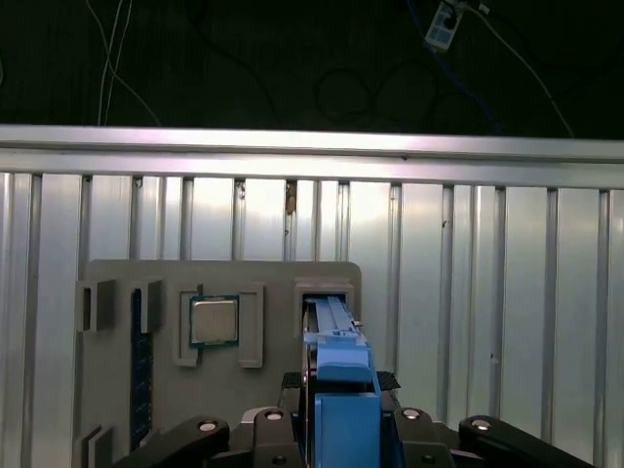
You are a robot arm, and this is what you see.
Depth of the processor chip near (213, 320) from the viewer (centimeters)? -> It's 27.6 cm away.
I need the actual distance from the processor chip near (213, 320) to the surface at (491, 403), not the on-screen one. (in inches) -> Roughly 8.6 in.
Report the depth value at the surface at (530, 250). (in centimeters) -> I'd estimate 29.4 cm.
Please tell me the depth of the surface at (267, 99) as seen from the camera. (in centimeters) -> Looks like 112.8 cm.
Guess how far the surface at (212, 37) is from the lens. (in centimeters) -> Maybe 113.3 cm.
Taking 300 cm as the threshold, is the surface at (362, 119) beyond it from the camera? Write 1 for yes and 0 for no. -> 0
